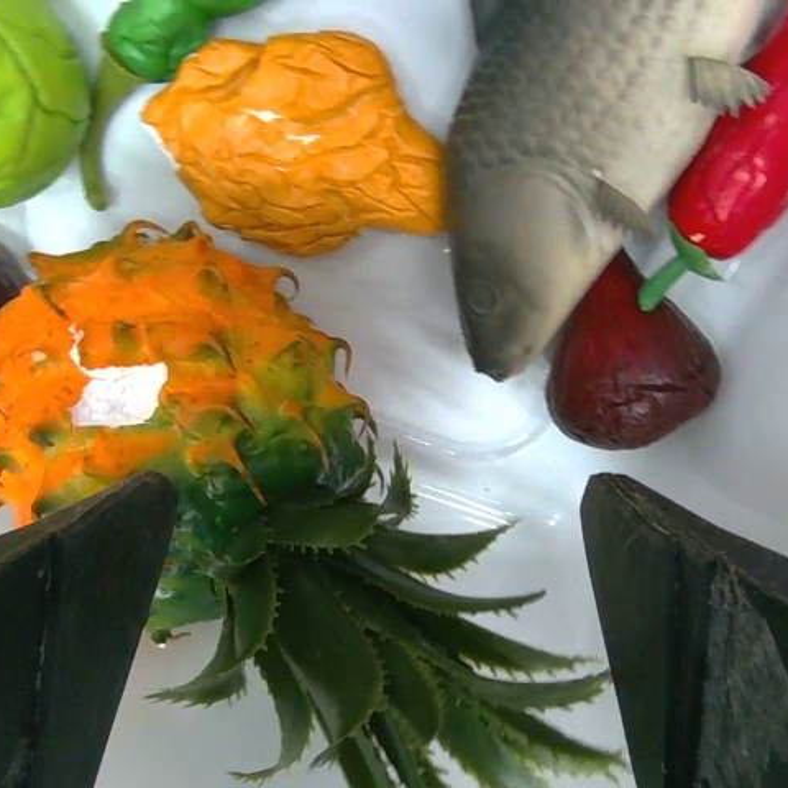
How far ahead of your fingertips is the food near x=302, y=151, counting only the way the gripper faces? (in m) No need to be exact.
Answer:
About 0.10 metres along the axis.
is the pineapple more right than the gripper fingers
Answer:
No
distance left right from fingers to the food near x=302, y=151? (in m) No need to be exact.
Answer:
0.02 metres left.
